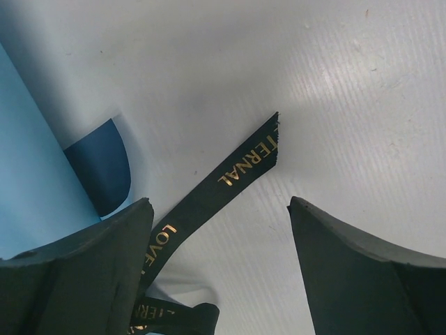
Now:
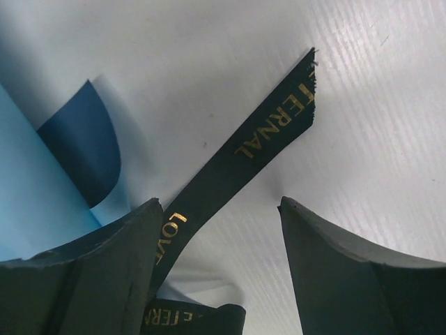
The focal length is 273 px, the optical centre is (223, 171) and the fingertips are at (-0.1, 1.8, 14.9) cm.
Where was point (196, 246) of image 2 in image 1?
[181, 254]
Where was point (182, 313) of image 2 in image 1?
[165, 310]
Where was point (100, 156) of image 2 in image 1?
[112, 176]
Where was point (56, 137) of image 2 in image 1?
[79, 157]
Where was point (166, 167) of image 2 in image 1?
[163, 187]
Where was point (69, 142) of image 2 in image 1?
[89, 162]
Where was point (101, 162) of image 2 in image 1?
[113, 180]
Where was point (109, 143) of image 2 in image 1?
[121, 166]
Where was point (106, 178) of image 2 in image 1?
[115, 193]
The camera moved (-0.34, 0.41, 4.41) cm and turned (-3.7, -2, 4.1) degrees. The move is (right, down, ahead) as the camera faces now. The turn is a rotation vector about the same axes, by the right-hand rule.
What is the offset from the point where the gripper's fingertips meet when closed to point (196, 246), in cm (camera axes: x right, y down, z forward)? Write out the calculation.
In image 1: (181, 254)
Lens distortion: small
Without the rotation = (181, 254) rotated by (3.7, 2, -4.1) degrees = (197, 237)
Disparity in y = 237 - 246 = -9 px, too small to triangulate
Depth ≈ 17.8 cm
Right of the camera = (x - centre x) * depth / focal length = (196 - 223) * 17.8 / 273 = -1.8 cm
Down from the camera = (y - centre y) * depth / focal length = (246 - 171) * 17.8 / 273 = 4.9 cm
Offset = (right, down, depth) - fingertips = (-1.8, 4.9, 17.8) - (-0.1, 1.8, 14.9) = (-1.7, 3.1, 2.9) cm
Between the fingers? no
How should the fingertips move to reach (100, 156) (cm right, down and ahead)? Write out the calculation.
In image 1: (112, 176)
Lens distortion: small
Without the rotation = (112, 176) rotated by (3.7, 2, -4.1) degrees = (123, 166)
Disparity in x = 123 - 100 = 23 px
Pixels from centre = 123 - 223 = -100 px
Depth = (focal length * move right - pixels from centre * move ahead) / disparity = (273 * (-0.34) - (-100) * 4.41) / 23 = (-92.82 - (-441)) / 23 = 348.18 / 23 = 15.1 cm
Right of the camera = (x - centre x) * depth / focal length = (100 - 223) * 15.1 / 273 = -6.8 cm
Down from the camera = (y - centre y) * depth / focal length = (156 - 171) * 15.1 / 273 = -0.8 cm
Offset = (right, down, depth) - fingertips = (-6.8, -0.8, 15.1) - (-0.1, 1.8, 14.9) = (-6.7, -2.6, 0.2) cm
Between the fingers? no
